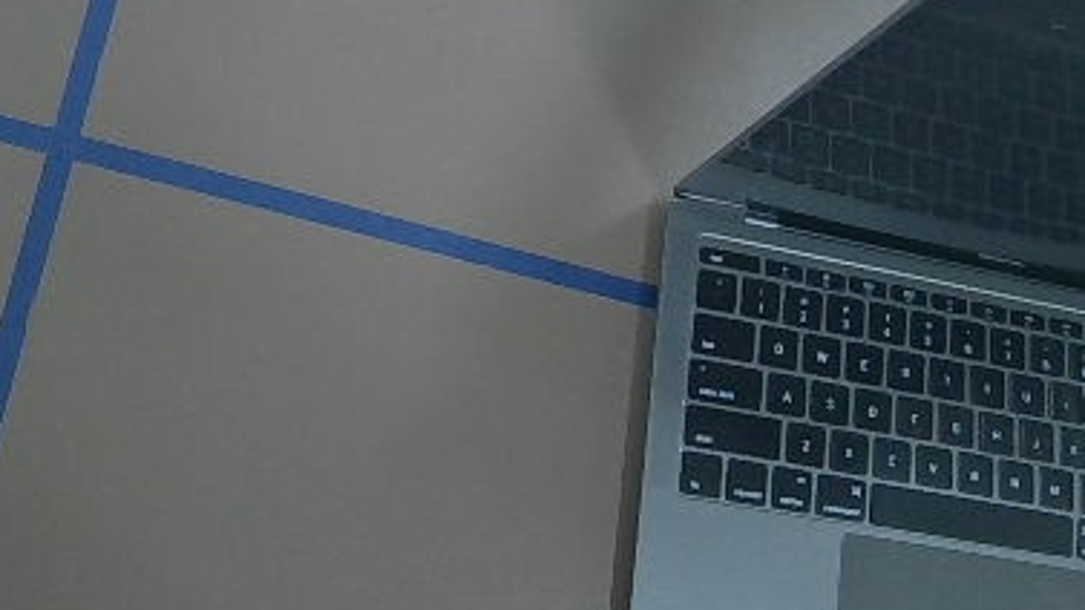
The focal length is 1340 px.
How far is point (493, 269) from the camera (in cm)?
53.1
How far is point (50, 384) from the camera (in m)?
0.485
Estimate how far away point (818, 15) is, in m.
0.587
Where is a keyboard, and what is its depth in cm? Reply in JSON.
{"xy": [873, 398], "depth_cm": 54.9}
